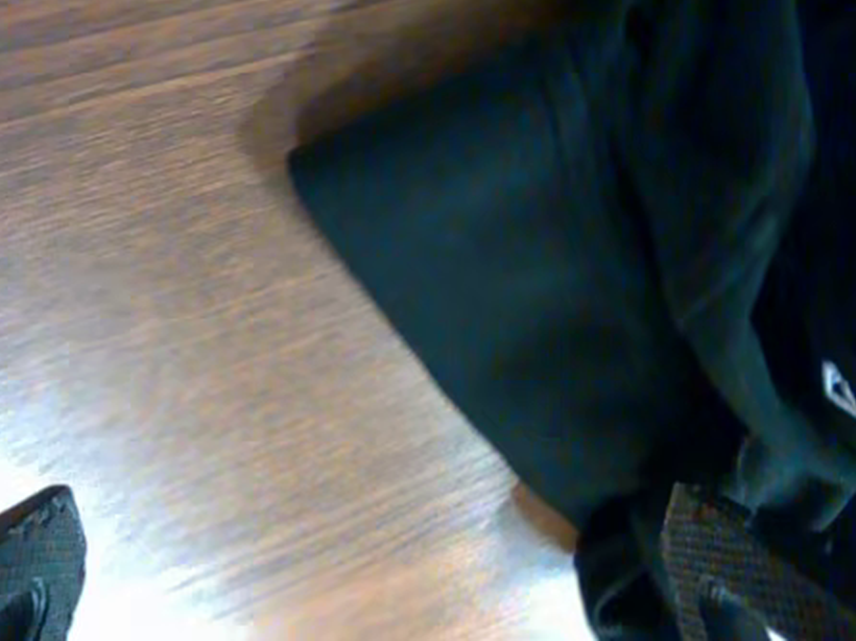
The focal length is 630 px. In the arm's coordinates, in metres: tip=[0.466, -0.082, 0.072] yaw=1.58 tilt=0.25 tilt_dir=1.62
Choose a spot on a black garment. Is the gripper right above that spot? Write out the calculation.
Black garment: at (609, 217)
Where the gripper would land: (300, 296)
Error right in the image ≈ 0.079 m
Error up in the image ≈ 0.021 m
Image right, in the arm's axes = (cos(yaw), sin(yaw)) = (cos(1.58), sin(1.58)) = (-0.009, 1.000)
Image up, in the arm's axes = (-sin(yaw), cos(yaw)) = (-1.000, -0.009)
Move = error right × image right + error up × image up = 0.079 × (-0.009, 1.000) + 0.021 × (-1.000, -0.009) = (-0.022, 0.079) m
New position = tip + move = (0.466, -0.082) + (-0.022, 0.079) = (0.444, -0.003) m
Distance to move = √((-0.022)² + 0.079²) = 0.082 m
Lined up (within 0.02 m)? 0.082 ≥ 0.02, so no
